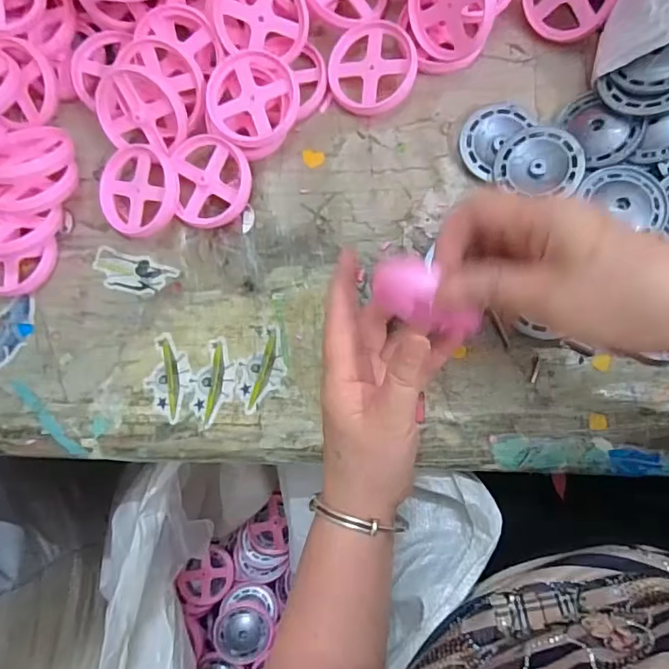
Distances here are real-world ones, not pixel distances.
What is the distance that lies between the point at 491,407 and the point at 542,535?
22.8cm

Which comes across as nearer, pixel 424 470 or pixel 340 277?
pixel 340 277

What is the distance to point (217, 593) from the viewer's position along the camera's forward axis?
0.62 m

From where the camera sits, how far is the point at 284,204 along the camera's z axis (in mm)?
389

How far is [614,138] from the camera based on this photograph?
1.096ft

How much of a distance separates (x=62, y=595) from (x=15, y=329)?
0.43m

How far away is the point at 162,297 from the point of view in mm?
396

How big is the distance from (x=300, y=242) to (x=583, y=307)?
221 millimetres

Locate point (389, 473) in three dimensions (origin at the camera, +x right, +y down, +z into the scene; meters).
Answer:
(0.032, 0.078, 0.291)

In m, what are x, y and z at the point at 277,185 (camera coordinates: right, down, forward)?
(-0.040, -0.109, 0.392)

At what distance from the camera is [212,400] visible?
0.38 m

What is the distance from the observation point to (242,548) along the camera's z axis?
2.011 ft

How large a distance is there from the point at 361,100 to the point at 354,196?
7.2 cm

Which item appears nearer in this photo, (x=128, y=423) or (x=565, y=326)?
(x=565, y=326)

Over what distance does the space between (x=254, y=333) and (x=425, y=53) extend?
0.24 metres

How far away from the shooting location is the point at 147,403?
0.38 metres

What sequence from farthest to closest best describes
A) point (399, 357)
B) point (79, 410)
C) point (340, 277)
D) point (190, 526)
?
point (190, 526), point (79, 410), point (340, 277), point (399, 357)

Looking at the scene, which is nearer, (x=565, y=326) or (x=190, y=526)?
(x=565, y=326)

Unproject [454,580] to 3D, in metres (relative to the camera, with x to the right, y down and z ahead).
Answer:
(0.081, 0.164, 0.340)

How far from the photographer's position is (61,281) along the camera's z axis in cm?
41.4

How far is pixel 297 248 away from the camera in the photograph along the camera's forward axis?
0.38 m

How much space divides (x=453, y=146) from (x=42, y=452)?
1.201ft

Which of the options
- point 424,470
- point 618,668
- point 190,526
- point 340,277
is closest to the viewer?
point 618,668
